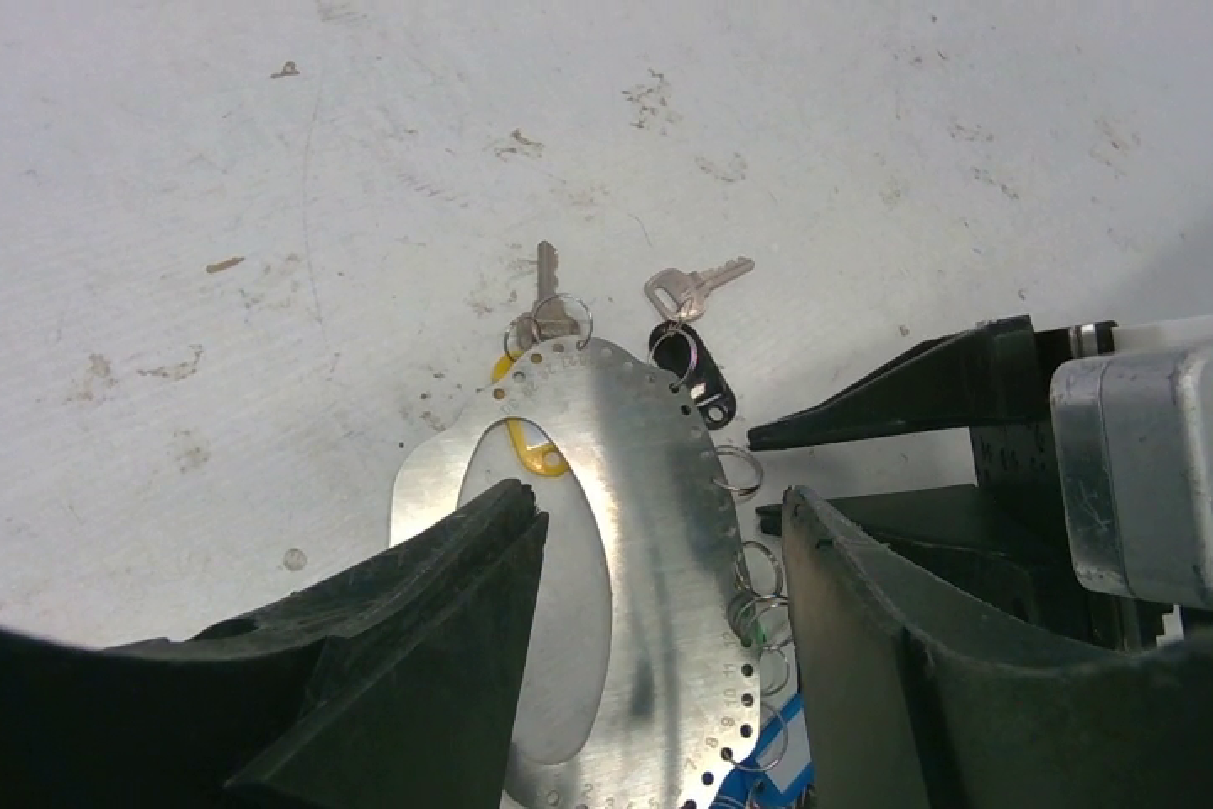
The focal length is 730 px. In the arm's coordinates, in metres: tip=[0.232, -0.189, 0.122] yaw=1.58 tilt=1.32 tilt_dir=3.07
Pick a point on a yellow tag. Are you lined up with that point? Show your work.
Yellow tag: pixel (539, 455)
Spot straight below the gripper: (571, 592)
Error right in the picture ≈ -0.016 m
Error up in the picture ≈ 0.046 m
Picture right, in the arm's axes = (cos(yaw), sin(yaw)) = (cos(1.58), sin(1.58)) = (-0.009, 1.000)
Picture up, in the arm's axes = (-sin(yaw), cos(yaw)) = (-1.000, -0.009)
Move = error right × picture right + error up × picture up = -0.016 × (-0.009, 1.000) + 0.046 × (-1.000, -0.009) = (-0.046, -0.016) m
New position = tip + move = (0.232, -0.189) + (-0.046, -0.016) = (0.186, -0.205) m
Length of the move = √((-0.046)² + (-0.016)²) = 0.049 m
Lined up (within 0.02 m)? 0.049 ≥ 0.02, so no
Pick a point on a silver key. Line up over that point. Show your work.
Silver key: pixel (678, 290)
Spot straight below the gripper: (571, 592)
Error right in the picture ≈ 0.034 m
Error up in the picture ≈ 0.126 m
Picture right, in the arm's axes = (cos(yaw), sin(yaw)) = (cos(1.58), sin(1.58)) = (-0.009, 1.000)
Picture up, in the arm's axes = (-sin(yaw), cos(yaw)) = (-1.000, -0.009)
Move = error right × picture right + error up × picture up = 0.034 × (-0.009, 1.000) + 0.126 × (-1.000, -0.009) = (-0.126, 0.033) m
New position = tip + move = (0.232, -0.189) + (-0.126, 0.033) = (0.106, -0.156) m
Length of the move = √((-0.126)² + 0.033²) = 0.130 m
Lined up already (within 0.02 m)? 0.130 ≥ 0.02, so no
